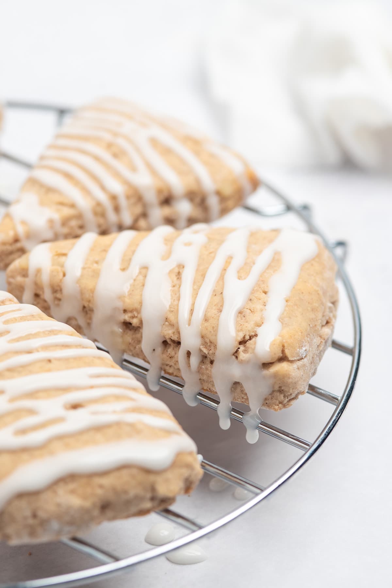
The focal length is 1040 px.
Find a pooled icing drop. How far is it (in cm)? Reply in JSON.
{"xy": [187, 555], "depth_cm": 29.8}
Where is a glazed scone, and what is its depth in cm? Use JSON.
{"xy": [195, 304], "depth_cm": 31.6}
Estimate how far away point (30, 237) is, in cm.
36.4
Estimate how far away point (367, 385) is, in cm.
36.4
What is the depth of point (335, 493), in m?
0.321
